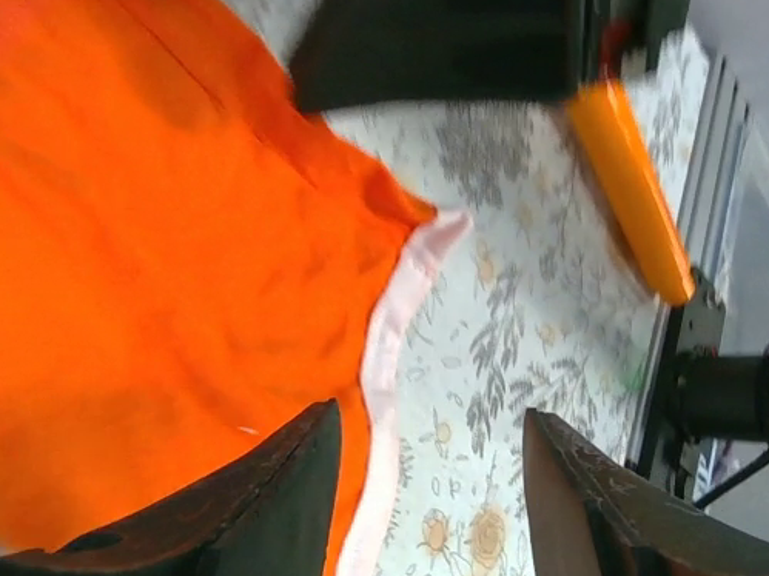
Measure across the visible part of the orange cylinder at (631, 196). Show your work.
Real span: about 3.3 cm
Edges: (610, 205), (660, 185)
Span in pixels = sqrt((660 - 610)^2 + (205 - 185)^2) = 54 px
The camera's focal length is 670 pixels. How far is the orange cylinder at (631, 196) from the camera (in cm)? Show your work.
Depth = focal length * real span / span in pixels = 670 * 3.3 / 54 = 40.9 cm
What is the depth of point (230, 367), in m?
0.222
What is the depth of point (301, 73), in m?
0.182
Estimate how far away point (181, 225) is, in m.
0.219
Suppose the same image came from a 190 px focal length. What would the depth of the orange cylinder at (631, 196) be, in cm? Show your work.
Depth = focal length * real span / span in pixels = 190 * 3.3 / 54 = 11.6 cm
